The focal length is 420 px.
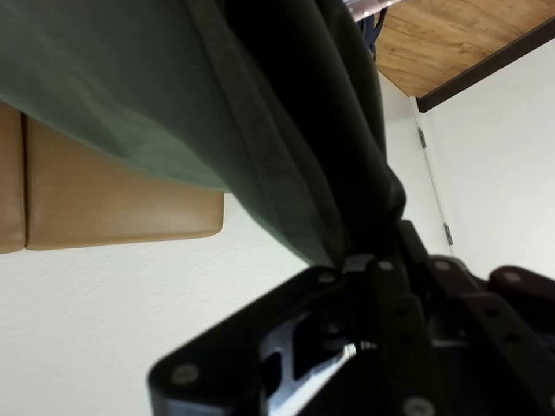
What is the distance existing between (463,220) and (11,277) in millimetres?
2075

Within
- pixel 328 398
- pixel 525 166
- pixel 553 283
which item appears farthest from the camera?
pixel 525 166

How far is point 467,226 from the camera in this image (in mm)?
2286

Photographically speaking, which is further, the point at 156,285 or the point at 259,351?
the point at 156,285

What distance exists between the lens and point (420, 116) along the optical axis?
256.3 centimetres

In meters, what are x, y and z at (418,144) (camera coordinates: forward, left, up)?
(2.532, -0.867, 0.392)

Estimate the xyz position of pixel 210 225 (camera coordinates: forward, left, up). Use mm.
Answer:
(1550, 236, -61)

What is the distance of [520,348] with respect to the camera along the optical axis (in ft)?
0.268

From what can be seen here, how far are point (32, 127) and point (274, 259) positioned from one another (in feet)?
3.089

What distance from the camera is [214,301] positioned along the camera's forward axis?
1.577m

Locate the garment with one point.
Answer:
(174, 98)

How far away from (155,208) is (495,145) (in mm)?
1814

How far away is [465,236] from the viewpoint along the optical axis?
2.290 metres

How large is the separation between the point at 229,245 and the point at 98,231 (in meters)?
0.474

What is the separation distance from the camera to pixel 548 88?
2039 mm

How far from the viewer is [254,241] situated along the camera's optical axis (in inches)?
66.71

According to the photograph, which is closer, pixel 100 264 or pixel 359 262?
pixel 359 262

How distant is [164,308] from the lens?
4.831 ft
